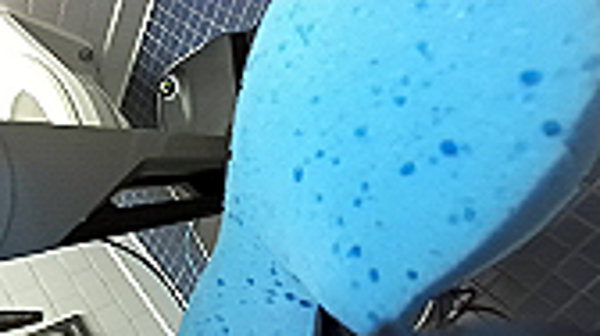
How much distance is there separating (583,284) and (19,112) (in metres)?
1.28

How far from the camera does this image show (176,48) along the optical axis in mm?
1085

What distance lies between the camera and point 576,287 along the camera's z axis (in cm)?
55.8

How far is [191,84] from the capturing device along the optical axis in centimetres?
62.6

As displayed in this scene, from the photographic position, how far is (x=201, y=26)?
1016mm

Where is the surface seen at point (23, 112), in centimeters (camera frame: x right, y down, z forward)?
(-67.6, -14.7, 77.9)

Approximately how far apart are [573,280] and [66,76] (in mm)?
1101

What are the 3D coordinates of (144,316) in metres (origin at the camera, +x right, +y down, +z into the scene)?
(-0.506, 0.502, 1.070)

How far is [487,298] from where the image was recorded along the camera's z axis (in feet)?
2.06

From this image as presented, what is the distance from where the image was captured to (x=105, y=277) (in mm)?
1115

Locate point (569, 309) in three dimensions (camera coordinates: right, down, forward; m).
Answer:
(0.508, 0.253, 0.565)

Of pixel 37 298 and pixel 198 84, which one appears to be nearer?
pixel 198 84

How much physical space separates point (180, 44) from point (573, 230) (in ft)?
3.81

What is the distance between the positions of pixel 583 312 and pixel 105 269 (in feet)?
4.40

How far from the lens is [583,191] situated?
1.772ft

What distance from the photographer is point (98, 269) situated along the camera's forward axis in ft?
3.69

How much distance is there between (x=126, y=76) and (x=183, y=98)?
773mm

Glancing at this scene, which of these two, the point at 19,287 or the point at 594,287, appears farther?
the point at 19,287

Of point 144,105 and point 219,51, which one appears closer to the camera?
point 219,51

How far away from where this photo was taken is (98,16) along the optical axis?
1.04 m

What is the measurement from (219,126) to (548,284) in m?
0.68
